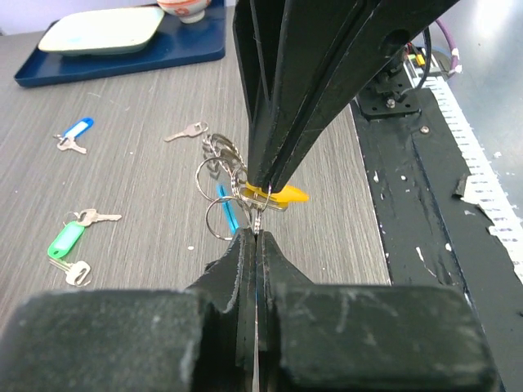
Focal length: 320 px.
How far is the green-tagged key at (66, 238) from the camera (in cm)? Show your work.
Physical size ≈ 4.3 cm
Edge pixels: (52, 257), (78, 224)
Size in pixels = sqrt((78 - 52)^2 + (257 - 224)^2) = 42 px
Depth = focal length * physical size / size in pixels = 320 * 4.3 / 42 = 32.8 cm
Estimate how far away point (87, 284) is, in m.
0.320
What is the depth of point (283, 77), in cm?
10.4
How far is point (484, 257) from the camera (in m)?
0.283
